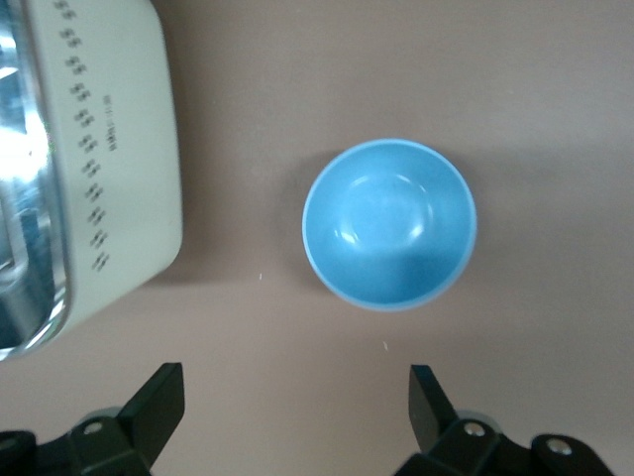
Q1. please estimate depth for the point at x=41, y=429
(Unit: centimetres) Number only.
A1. 40.8

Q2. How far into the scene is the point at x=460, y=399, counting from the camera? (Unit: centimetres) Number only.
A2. 38.3

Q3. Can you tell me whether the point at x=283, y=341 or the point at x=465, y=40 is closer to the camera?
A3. point at x=465, y=40

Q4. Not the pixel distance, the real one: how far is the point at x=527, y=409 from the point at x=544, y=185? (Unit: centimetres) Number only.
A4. 22.2

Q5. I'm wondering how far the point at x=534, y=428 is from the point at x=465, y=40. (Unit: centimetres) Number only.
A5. 37.6

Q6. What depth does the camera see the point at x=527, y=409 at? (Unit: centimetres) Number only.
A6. 38.2

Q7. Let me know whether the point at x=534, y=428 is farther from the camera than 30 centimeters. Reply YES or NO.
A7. YES.

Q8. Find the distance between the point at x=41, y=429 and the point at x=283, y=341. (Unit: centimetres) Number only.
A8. 28.4

